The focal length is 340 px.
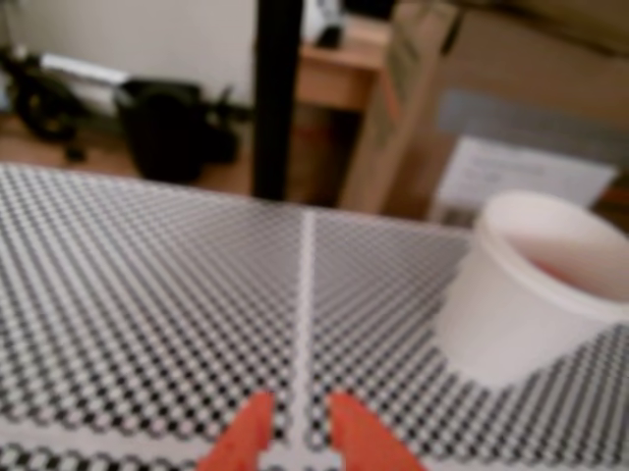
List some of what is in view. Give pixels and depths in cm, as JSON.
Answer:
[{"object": "cup", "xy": [510, 304], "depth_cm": 17.6}]

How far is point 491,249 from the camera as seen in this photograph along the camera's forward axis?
0.175 metres

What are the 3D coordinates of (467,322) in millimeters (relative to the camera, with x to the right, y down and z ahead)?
(93, 50, 207)

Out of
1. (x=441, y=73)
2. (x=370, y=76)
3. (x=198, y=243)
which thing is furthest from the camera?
(x=370, y=76)

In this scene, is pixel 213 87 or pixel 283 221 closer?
pixel 283 221

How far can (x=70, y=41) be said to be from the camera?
4.235ft

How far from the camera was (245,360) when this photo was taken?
20.4 cm

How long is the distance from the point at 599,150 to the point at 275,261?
0.458m

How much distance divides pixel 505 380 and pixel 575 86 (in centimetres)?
36.6

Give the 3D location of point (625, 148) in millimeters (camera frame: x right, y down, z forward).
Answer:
(410, -121, 440)

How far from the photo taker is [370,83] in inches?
39.00

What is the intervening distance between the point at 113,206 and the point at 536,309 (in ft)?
0.987

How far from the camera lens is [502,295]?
17.8cm

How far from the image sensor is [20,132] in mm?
1253

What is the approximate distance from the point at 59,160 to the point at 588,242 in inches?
57.31

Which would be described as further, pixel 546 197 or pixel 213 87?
pixel 213 87

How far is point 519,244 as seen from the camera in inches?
8.56

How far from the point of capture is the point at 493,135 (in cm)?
42.8
